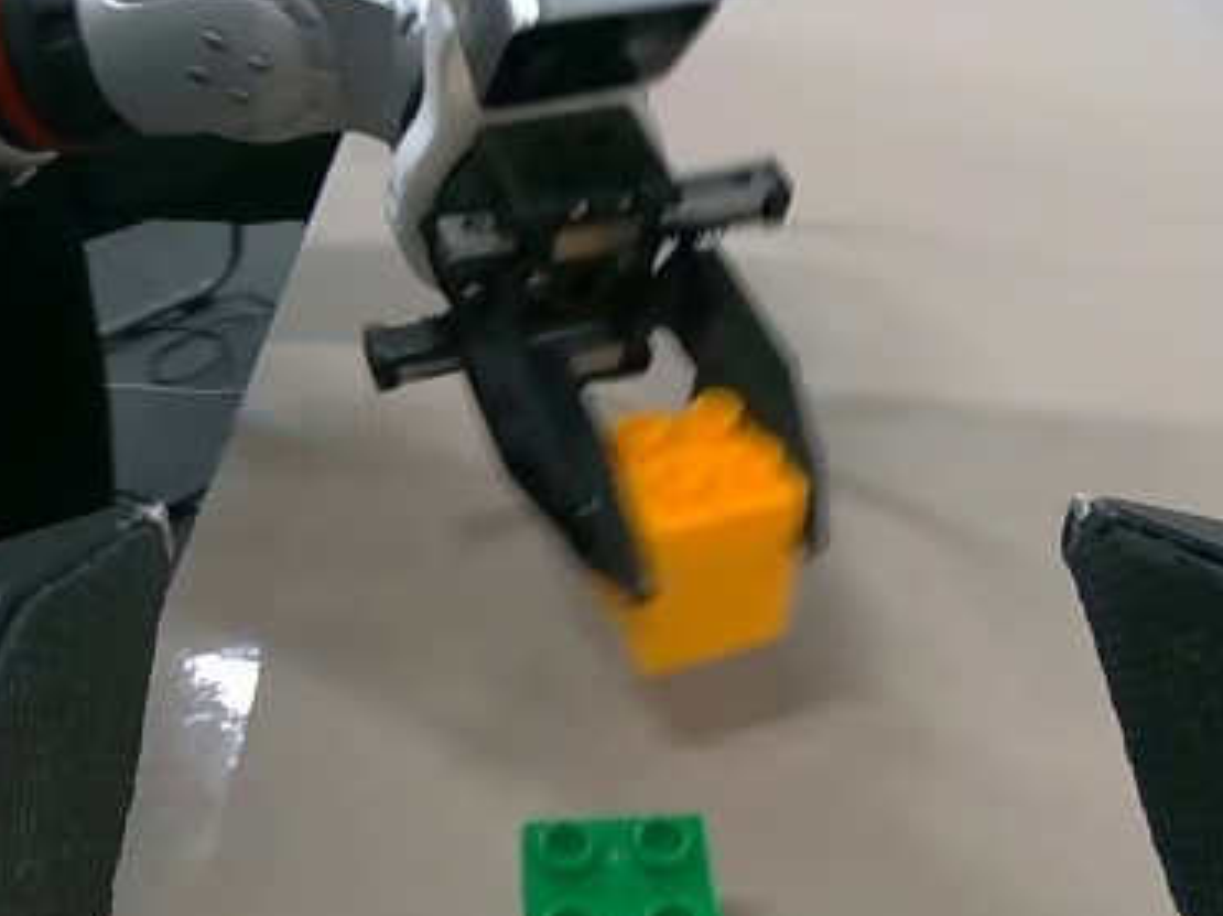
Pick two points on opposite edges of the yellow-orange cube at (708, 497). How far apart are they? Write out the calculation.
Actual size ≈ 5.6 cm
Opposite edges: (702, 658), (713, 390)
Size in the image = √((713 - 702)² + (658 - 390)²) = 268 px
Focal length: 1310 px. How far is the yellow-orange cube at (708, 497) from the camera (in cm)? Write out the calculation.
Distance = focal length · actual size / size in the image = 1310 · 5.6 / 268 = 27.4 cm
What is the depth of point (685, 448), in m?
0.26
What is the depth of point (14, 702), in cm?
7.1
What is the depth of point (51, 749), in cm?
7.5
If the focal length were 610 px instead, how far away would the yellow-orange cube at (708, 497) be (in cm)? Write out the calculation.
Distance = focal length · actual size / size in the image = 610 · 5.6 / 268 = 12.7 cm
